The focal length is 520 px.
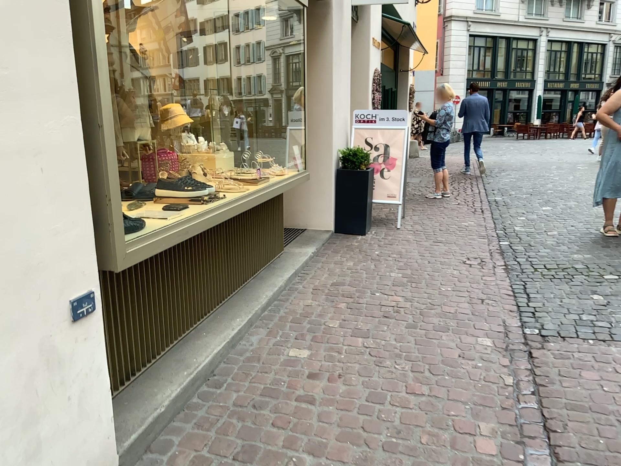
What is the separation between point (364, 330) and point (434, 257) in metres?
1.77

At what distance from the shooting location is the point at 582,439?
219cm

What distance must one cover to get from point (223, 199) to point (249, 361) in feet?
2.98

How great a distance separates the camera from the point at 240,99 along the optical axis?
15.1 feet

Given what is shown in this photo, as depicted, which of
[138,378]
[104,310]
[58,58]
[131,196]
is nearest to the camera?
[58,58]

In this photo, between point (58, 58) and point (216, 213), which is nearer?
point (58, 58)

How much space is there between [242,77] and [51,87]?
318 centimetres

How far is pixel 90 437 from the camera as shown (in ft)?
5.79

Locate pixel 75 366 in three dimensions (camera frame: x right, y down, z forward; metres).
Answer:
(-0.75, 0.43, 1.67)

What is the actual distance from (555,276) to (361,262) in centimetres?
158

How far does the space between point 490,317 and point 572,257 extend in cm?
177

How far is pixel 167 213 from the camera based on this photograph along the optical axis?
240 cm

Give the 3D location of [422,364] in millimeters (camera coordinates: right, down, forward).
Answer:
(635, 711, 2811)

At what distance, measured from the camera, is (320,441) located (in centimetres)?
217

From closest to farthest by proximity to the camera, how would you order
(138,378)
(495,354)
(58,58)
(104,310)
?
1. (58,58)
2. (104,310)
3. (138,378)
4. (495,354)

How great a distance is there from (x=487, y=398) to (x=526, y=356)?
1.77ft

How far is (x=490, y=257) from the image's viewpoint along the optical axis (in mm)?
4734

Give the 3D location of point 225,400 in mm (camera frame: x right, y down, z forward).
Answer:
(-381, 799, 2471)

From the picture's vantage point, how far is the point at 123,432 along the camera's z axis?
6.78ft

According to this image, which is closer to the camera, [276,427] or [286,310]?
[276,427]

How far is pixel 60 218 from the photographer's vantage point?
1578mm

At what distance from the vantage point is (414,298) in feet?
12.3

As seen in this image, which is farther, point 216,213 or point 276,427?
point 216,213
